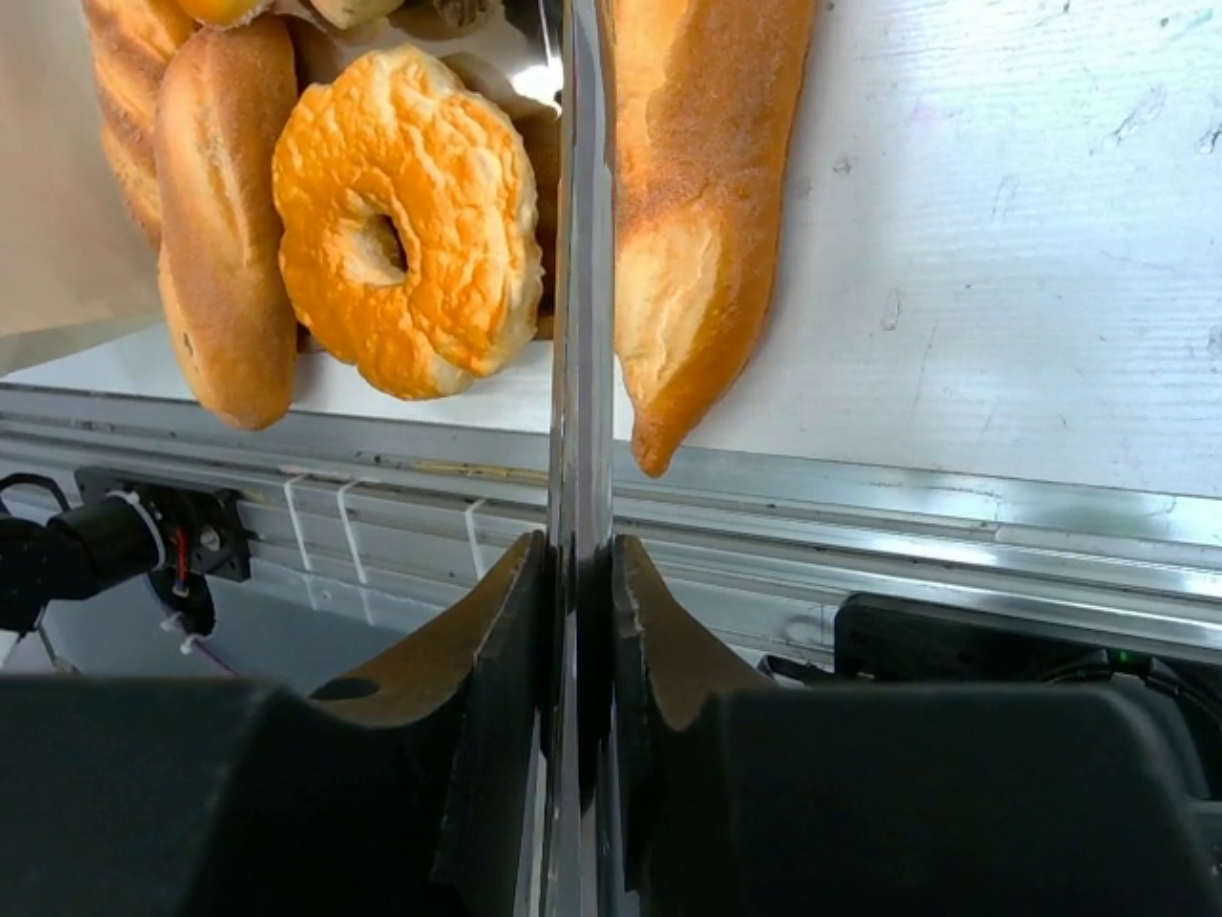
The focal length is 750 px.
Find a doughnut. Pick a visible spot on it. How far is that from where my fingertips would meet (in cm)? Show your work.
Where the fingertips would meet: pixel (579, 553), depth: about 14.9 cm
Doughnut: pixel (401, 170), depth: about 28.6 cm
Forward = object depth - fingertip depth = 28.6 - 14.9 = 13.7 cm
Right of the fingertips: about -7.4 cm
Down from the fingertips: about -13.1 cm
Total distance = sqrt(forward^2 + right^2 + down^2) = sqrt(13.7^2 + (-7.4)^2 + (-13.1)^2) = 20.3 cm
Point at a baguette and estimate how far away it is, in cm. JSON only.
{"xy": [226, 100], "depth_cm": 31.2}
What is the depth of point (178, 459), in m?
0.54
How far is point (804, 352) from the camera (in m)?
0.28
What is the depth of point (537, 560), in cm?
13.2
